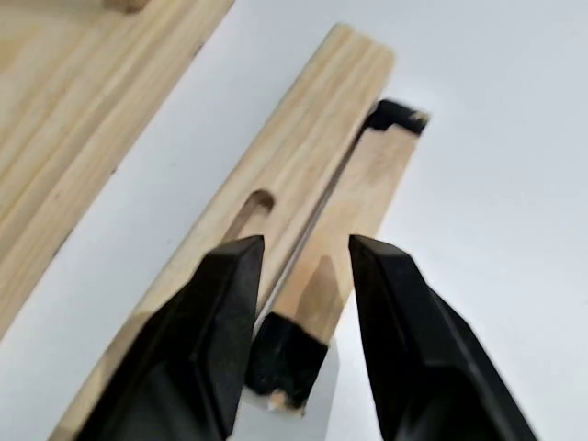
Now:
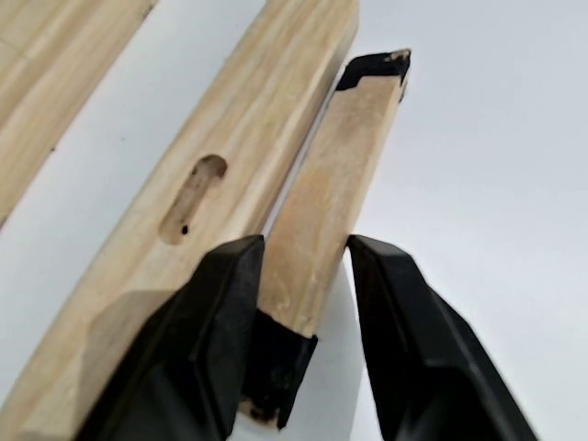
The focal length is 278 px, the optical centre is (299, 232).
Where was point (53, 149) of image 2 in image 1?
[114, 171]
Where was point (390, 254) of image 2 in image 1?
on the gripper
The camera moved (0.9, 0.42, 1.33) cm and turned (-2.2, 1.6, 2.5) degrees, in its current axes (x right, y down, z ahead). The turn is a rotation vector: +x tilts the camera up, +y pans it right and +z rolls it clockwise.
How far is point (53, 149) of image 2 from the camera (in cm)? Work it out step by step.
Match in image 1: (114, 171)
Lens distortion: small
Without the rotation = (114, 171) rotated by (2.2, -1.6, -2.5) degrees = (98, 167)
Disparity in x = 98 − 53 = 45 px
Pixels from centre = 98 − 299 = -201 px
Depth = (focal length × move right − pixels from centre × move ahead) / disparity = (278 × 0.9 − (-201) × 1.33) / 45 = (250.2 − (-267.33)) / 45 = 517.53 / 45 = 11.5 cm
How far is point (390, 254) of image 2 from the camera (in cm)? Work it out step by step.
Match in image 1: it moves with the camera, so can't triangulate
Depth ≈ 7.8 cm
